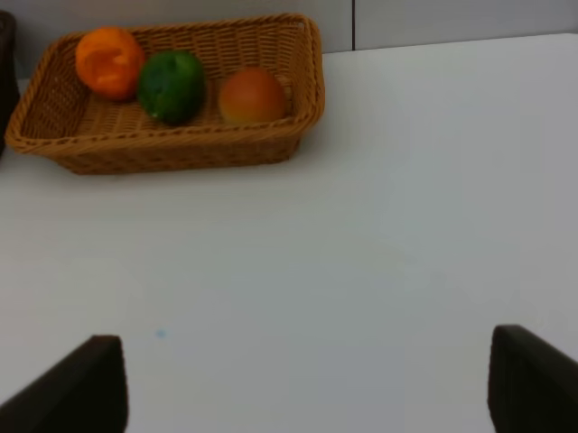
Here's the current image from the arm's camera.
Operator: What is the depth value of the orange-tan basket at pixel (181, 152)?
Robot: around 50.4cm
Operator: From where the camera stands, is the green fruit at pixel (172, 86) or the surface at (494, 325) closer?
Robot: the surface at (494, 325)
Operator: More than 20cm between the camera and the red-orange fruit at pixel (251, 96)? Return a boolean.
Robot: true
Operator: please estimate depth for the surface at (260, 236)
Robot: around 47.8cm
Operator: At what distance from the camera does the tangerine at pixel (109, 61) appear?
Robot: around 56.3cm
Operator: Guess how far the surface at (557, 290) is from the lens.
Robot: around 41.2cm
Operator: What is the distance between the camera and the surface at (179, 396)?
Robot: around 39.1cm
